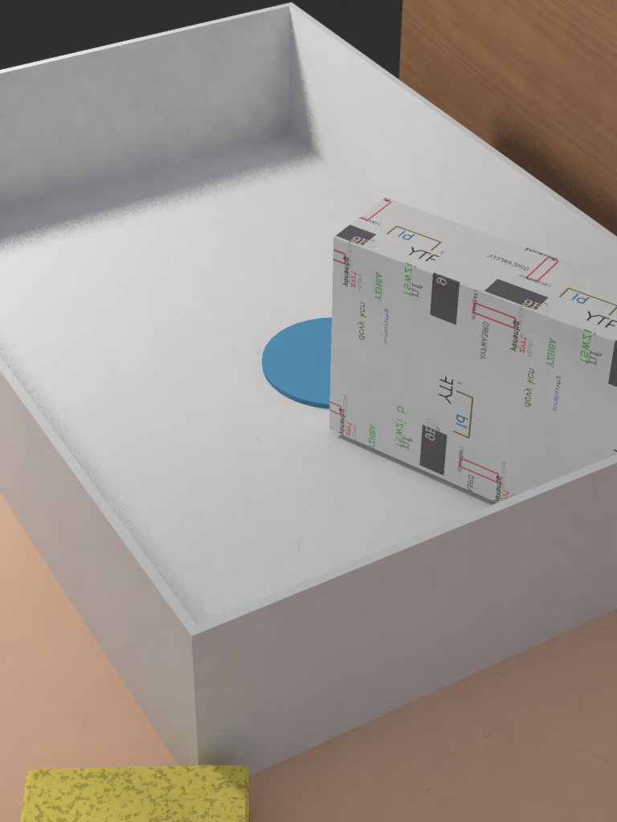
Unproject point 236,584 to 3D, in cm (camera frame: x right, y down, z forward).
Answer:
(-4.2, 10.3, 92.7)

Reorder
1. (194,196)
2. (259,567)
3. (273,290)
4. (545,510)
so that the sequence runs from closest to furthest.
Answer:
(545,510), (259,567), (273,290), (194,196)

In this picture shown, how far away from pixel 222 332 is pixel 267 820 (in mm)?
426

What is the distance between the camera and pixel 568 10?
1.261 m

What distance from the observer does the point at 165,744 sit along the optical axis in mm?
834

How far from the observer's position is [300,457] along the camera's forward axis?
102.0cm

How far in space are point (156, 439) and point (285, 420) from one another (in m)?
0.088

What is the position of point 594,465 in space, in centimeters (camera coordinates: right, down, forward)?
(15.2, 2.9, 83.4)

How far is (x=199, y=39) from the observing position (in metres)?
1.268

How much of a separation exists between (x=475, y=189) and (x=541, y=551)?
0.374 meters

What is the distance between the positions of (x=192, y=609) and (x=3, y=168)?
18.98 inches

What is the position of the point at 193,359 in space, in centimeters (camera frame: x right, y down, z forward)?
(-8.1, -3.6, 110.4)

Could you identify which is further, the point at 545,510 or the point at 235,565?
the point at 235,565

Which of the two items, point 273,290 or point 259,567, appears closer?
point 259,567

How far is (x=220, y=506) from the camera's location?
0.982 meters

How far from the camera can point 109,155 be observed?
4.213 ft

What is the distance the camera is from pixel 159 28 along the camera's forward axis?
10.306ft

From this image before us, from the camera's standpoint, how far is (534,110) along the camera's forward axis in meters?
1.349

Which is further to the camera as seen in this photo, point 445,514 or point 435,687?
point 445,514

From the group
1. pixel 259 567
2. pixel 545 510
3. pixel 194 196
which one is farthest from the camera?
pixel 194 196

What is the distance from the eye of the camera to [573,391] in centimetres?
89.7

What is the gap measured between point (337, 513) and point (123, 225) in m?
0.378

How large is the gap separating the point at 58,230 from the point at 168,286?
0.121 meters
